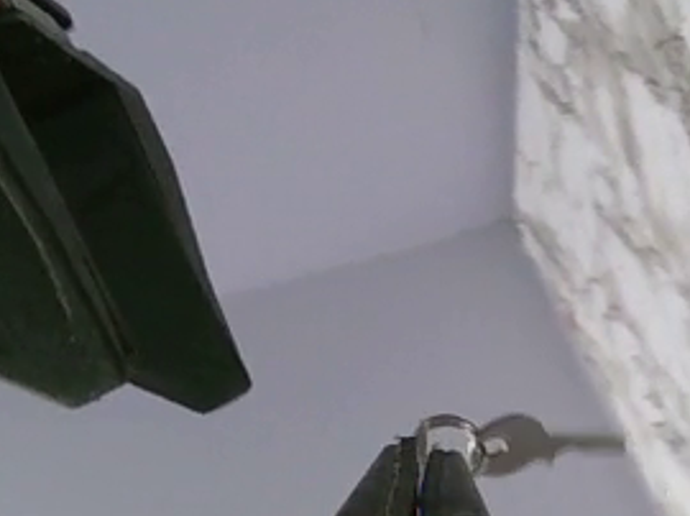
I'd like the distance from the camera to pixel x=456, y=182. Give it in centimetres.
101.0cm
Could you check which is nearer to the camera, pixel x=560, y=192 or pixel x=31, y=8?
pixel x=31, y=8
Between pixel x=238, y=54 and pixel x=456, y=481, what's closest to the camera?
pixel x=456, y=481
